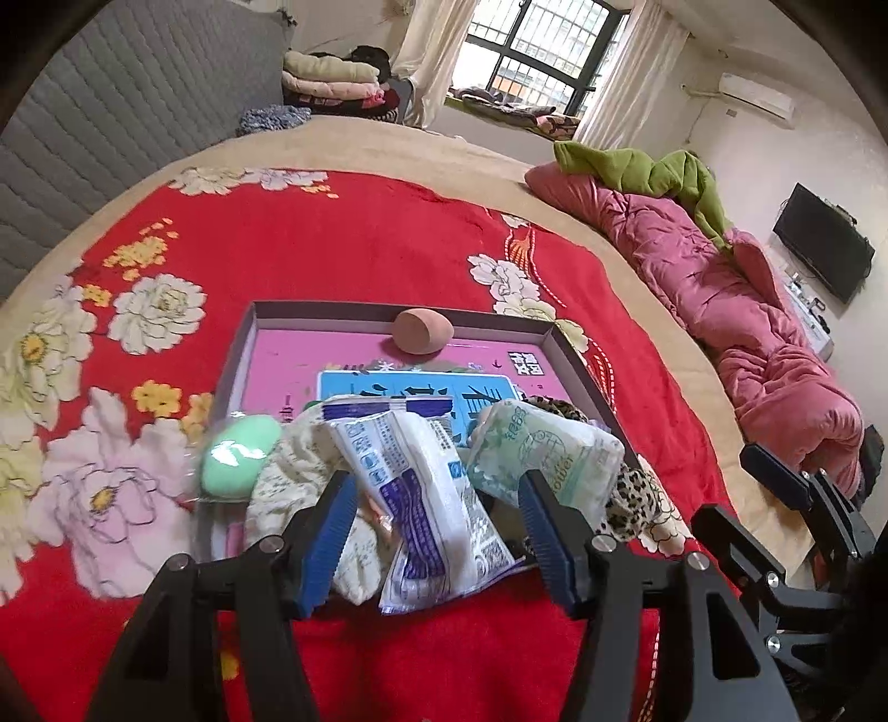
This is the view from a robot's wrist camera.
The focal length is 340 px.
Q: Which side of the pink sponge egg at (423, 331) would I tap, right or left as seen in the image, to move it farther from the green egg at (239, 456)?
A: left
Q: Which way, right or left in the camera view, would the pink sponge egg at (423, 331) need to slide to close the horizontal gap with the green egg at (239, 456)?
A: left
Q: Pulling the floral cloth at (291, 476) toward the side edge of the photo it's farthest from: left or right?
A: right
Q: To slip past the floral cloth at (291, 476) without contact, should the gripper travel along the right or left part of the frame?
A: right
